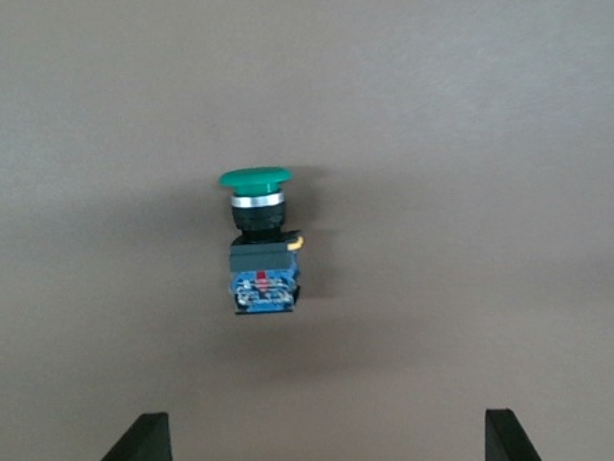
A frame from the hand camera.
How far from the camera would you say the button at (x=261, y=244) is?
About 28.9 cm from the camera.
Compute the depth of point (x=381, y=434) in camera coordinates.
That's 32.6 cm.
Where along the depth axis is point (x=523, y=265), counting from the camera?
Roughly 29.6 cm from the viewpoint.
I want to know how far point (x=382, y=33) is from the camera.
Its depth is about 28.5 cm.
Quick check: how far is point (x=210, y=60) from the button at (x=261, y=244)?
Estimated: 10.7 cm.
